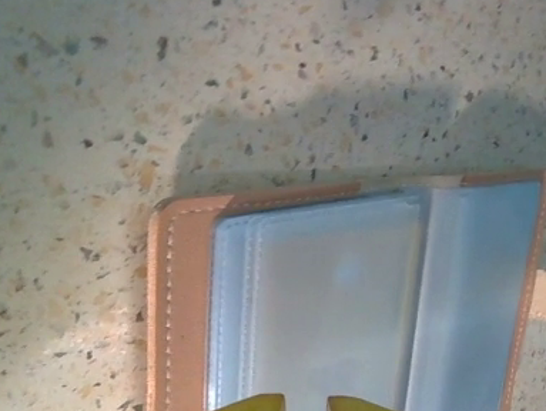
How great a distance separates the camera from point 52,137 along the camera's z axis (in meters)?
0.099

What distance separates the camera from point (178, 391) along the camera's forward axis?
119 mm

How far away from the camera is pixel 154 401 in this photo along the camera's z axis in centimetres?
11.6

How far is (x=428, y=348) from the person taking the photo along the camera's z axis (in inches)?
6.64

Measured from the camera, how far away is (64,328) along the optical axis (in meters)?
0.107

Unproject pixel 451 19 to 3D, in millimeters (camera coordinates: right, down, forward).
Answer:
(51, -53, 158)

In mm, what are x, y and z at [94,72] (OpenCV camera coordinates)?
(-32, -24, 101)

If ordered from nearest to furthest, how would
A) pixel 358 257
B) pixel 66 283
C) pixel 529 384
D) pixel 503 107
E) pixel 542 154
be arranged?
pixel 66 283 < pixel 358 257 < pixel 503 107 < pixel 542 154 < pixel 529 384

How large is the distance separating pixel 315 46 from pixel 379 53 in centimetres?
2.2

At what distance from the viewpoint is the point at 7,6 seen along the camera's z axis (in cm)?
9.1

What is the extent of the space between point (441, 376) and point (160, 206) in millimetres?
115

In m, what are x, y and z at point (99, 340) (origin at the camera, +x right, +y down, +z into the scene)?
(-0.035, 0.027, 0.112)

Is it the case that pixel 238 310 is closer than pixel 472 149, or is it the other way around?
pixel 238 310

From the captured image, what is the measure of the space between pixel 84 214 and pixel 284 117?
0.163 feet

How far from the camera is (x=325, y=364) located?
0.139 m

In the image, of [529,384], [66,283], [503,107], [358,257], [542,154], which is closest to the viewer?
[66,283]

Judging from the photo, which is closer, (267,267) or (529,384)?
(267,267)

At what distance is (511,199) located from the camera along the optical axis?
181 millimetres

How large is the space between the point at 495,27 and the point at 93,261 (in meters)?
0.140

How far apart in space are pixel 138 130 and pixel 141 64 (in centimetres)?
1.2

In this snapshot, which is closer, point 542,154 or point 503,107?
point 503,107

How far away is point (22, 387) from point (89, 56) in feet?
0.204

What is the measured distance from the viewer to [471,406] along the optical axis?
0.641 ft
